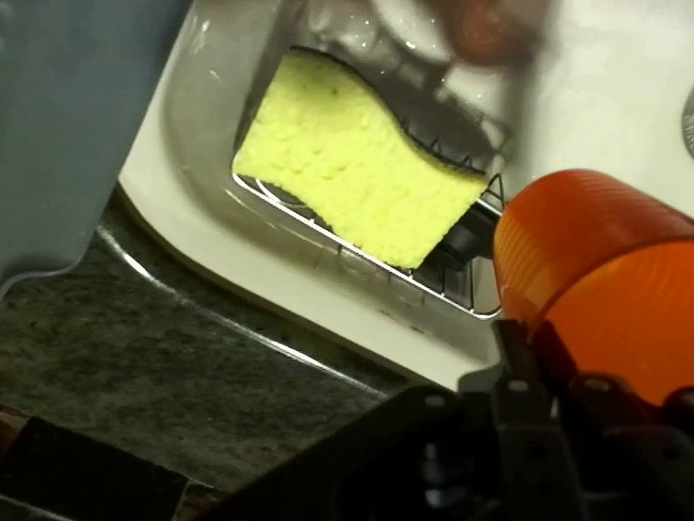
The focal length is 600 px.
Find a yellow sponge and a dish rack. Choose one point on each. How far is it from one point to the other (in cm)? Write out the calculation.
Yellow sponge: at (328, 148), depth ≈ 29.3 cm
Dish rack: at (220, 84), depth ≈ 33.2 cm
Difference in the image plane ≈ 7.9 cm
Depth difference = 33.2 − 29.3 = 3.9 cm
Distance = √(difference in the image plane² + depth difference²) = √(7.9² + 3.9²) = 8.8 cm
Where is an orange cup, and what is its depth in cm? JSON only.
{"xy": [658, 299], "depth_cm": 19.6}
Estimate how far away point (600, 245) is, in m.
0.151
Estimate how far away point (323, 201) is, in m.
0.313
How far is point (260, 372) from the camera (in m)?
0.320
